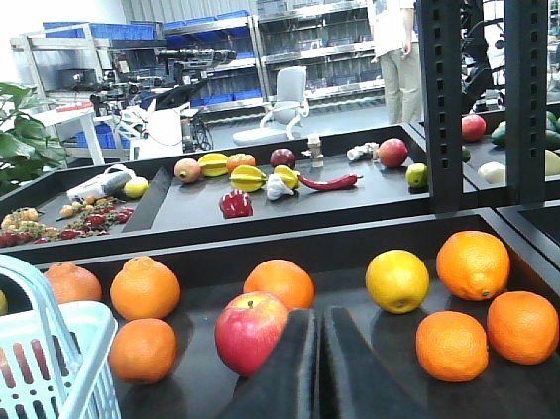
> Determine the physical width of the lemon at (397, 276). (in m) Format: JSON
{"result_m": 0.083}
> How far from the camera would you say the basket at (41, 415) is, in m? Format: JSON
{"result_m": 0.492}
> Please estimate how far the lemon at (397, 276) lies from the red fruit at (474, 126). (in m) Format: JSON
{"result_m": 0.981}
